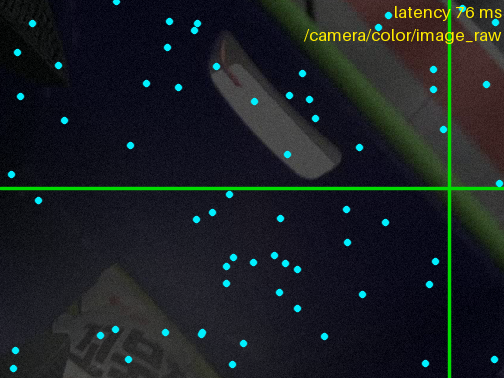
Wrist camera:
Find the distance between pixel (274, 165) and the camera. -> 0.306 metres
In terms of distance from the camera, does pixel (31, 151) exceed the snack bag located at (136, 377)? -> Yes
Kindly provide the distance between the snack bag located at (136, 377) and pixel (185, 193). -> 0.157 metres
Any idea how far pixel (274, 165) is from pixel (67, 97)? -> 0.194 metres
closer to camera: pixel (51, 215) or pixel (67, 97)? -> Pixel (67, 97)
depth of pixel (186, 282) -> 0.416 metres
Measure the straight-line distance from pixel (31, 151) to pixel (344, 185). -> 0.320 metres
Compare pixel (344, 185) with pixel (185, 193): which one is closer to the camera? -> Pixel (344, 185)
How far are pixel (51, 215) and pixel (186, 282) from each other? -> 0.157 metres
